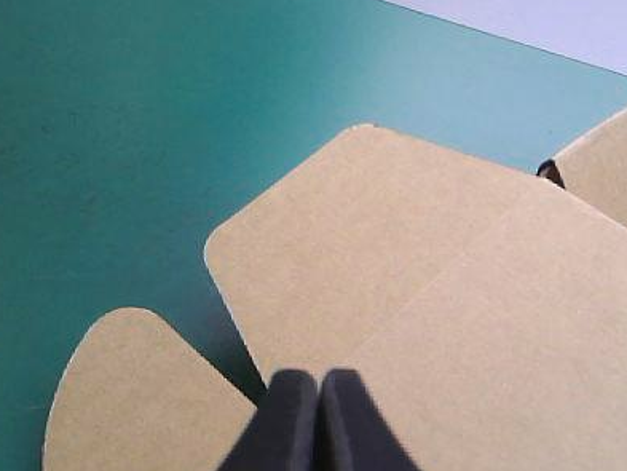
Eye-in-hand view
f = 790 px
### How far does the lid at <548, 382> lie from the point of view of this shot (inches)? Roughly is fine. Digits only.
13

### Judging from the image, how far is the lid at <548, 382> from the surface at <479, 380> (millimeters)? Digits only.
28

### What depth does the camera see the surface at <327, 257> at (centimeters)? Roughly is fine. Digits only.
38

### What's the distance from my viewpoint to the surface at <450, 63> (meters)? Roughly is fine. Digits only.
0.67

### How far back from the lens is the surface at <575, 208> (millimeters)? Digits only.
382

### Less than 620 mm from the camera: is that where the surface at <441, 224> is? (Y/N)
Y

